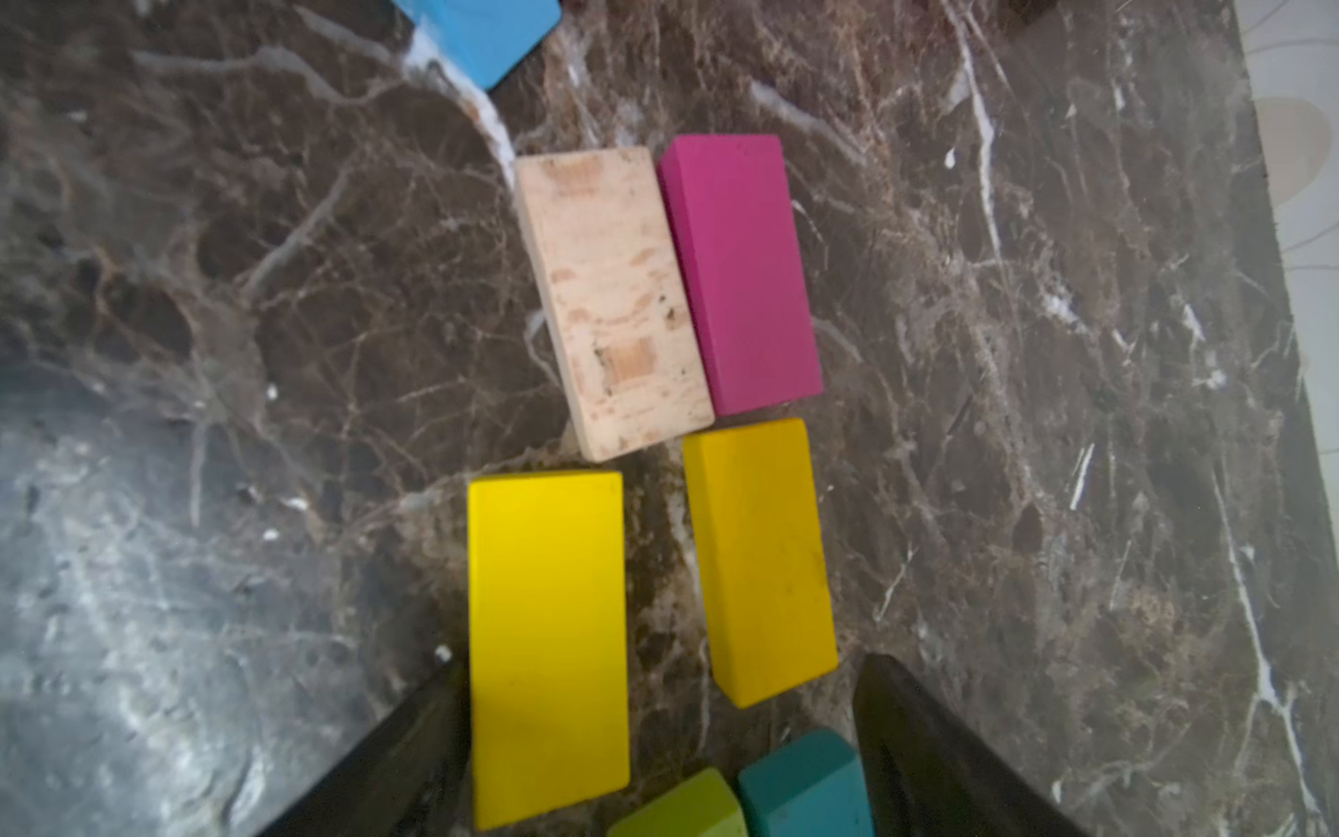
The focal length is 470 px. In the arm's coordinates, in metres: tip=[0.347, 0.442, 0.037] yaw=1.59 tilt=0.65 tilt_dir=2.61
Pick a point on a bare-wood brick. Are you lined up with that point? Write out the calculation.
Bare-wood brick: at (616, 305)
Going straight down, the gripper lands at: (639, 645)
Offset right in the picture: about -0.012 m
Offset up in the picture: about 0.072 m
Picture right, in the arm's axes = (cos(yaw), sin(yaw)) = (cos(1.59), sin(1.59)) = (-0.019, 1.000)
Picture up, in the arm's axes = (-sin(yaw), cos(yaw)) = (-1.000, -0.019)
Move = offset right * picture right + offset up * picture up = -0.012 * (-0.019, 1.000) + 0.072 * (-1.000, -0.019) = (-0.072, -0.013) m
Goal = tip + move = (0.347, 0.442) + (-0.072, -0.013) = (0.275, 0.429) m
Distance to move = sqrt((-0.072)^2 + (-0.013)^2) = 0.073 m
Lined up (within 0.02 m)? 0.073 >= 0.02, so no
